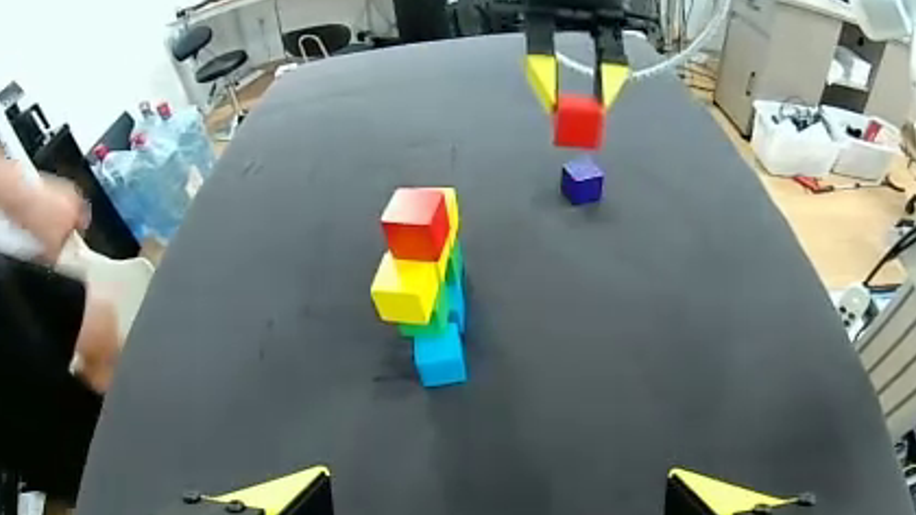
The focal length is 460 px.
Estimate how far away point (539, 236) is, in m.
0.400
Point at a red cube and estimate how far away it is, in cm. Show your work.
Pixel: (415, 221)
Endpoints: (415, 188), (415, 260)
Size in the image = 260 − 188 = 72 px
Real size ≈ 4.2 cm
Depth = focal length × real size / size in the image = 460 × 4.2 / 72 = 26.8 cm
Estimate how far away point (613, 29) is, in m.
0.299
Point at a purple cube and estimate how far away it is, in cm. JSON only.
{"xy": [585, 177], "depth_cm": 40.1}
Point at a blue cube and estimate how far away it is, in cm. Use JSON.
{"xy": [439, 354], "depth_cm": 29.6}
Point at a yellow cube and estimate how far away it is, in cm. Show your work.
Pixel: (404, 286)
Endpoints: (398, 322), (411, 262)
Size in the image = √((411 − 398)² + (322 − 262)²) = 61 px
Real size ≈ 3.6 cm
Depth = focal length × real size / size in the image = 460 × 3.6 / 61 = 27.1 cm
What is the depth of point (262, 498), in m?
0.080
